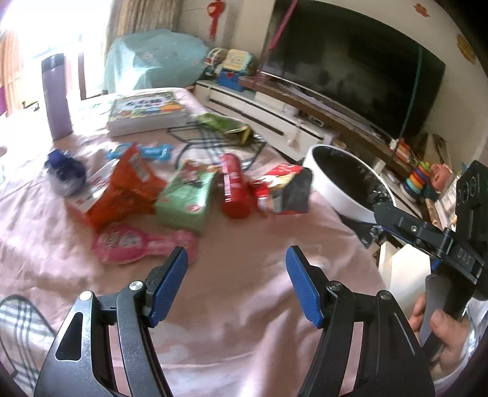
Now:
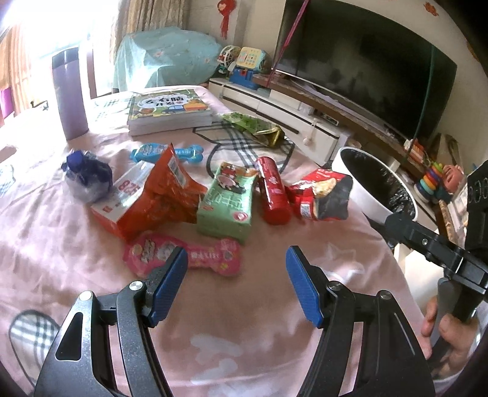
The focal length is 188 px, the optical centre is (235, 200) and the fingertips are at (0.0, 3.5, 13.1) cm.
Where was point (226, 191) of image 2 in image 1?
[185, 185]
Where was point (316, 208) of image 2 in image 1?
[275, 201]
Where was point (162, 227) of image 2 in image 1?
[127, 219]
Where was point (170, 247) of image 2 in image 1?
[131, 236]
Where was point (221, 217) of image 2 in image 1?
[175, 209]
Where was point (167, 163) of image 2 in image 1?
[129, 159]
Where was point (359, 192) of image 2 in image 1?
[328, 188]
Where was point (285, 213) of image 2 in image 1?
[243, 207]
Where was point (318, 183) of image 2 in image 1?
[280, 177]
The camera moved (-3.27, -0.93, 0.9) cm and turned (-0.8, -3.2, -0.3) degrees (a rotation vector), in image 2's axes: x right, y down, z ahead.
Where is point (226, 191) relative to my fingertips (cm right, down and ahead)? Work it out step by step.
Match in image 1: (185, 185)
Lens distortion: small
With the camera's turn undone = (185, 185) rotated by (0.8, 3.2, 0.3) degrees = (196, 182)
Parallax in x = 196 - 226 = -30 px
Pixels from centre = 196 - 235 = -39 px
Depth = (focal length * move right - pixels from centre * move ahead) / parallax = (188 * (-3.27) - (-39) * 0.9) / (-30) = (-614.76 - (-35.1)) / (-30) = -579.66 / (-30) = 19.3 cm
Right of the camera = (x - centre x) * depth / focal length = (226 - 235) * 19.3 / 188 = -0.9 cm
Down from the camera = (y - centre y) * depth / focal length = (191 - 200) * 19.3 / 188 = -0.9 cm
Offset = (right, down, depth) - fingertips = (-0.9, -0.9, 19.3) - (0.0, 3.5, 13.1) = (-0.9, -4.4, 6.2) cm
If I closed now, would that point be between the fingertips? no
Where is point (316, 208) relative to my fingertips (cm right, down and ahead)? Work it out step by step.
Match in image 1: (275, 201)
Lens distortion: too large to triangulate
Estimated depth ≈ 17.0 cm
Right of the camera ≈ 7.9 cm
Down from the camera ≈ 0.8 cm
Offset = (right, down, depth) - fingertips = (7.9, 0.8, 17.0) - (0.0, 3.5, 13.1) = (7.9, -2.7, 3.9) cm
If I closed now, would that point be between the fingertips? no
